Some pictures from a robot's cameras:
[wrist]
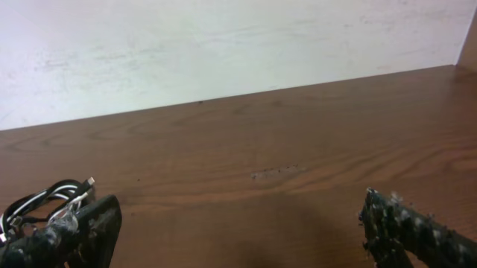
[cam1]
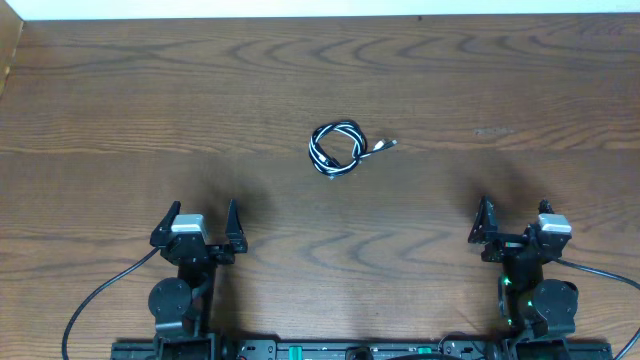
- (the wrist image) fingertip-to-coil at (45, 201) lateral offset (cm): left: 29.4
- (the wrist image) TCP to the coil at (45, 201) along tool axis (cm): 21.5
